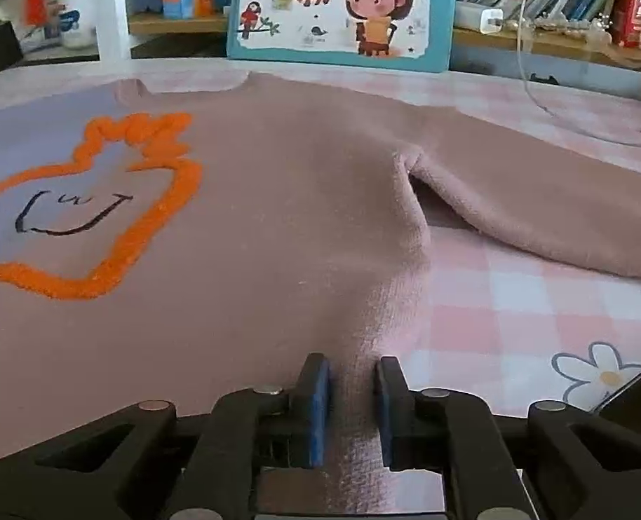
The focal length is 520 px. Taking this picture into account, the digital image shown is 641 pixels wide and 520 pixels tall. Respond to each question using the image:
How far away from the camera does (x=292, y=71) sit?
49.3cm

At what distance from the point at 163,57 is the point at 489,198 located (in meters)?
0.524

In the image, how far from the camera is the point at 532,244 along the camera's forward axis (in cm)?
23.3

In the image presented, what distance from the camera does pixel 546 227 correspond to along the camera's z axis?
0.237 meters

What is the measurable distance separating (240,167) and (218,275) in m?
0.091

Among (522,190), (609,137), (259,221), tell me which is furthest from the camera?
(609,137)

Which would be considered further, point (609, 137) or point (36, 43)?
point (36, 43)

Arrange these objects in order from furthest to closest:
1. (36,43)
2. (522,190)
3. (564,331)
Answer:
1. (36,43)
2. (522,190)
3. (564,331)

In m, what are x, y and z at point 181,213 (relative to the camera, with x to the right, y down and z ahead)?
(-0.065, -0.022, 0.239)

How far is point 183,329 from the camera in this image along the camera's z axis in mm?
173

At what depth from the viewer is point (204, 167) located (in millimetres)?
274

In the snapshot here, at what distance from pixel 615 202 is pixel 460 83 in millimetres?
258

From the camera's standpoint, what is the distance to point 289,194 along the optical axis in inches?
9.58

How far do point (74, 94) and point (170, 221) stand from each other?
0.246 meters

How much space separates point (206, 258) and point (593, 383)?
0.508 ft

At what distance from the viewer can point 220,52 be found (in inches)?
23.51

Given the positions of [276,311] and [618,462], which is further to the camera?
[276,311]

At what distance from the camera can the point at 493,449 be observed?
7.1 centimetres

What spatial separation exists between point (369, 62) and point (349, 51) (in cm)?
2.4

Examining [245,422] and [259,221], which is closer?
[245,422]

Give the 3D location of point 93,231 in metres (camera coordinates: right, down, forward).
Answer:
(-0.112, -0.013, 0.242)

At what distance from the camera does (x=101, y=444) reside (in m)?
0.077

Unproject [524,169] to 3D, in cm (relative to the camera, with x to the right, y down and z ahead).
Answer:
(11.4, -5.1, 27.5)
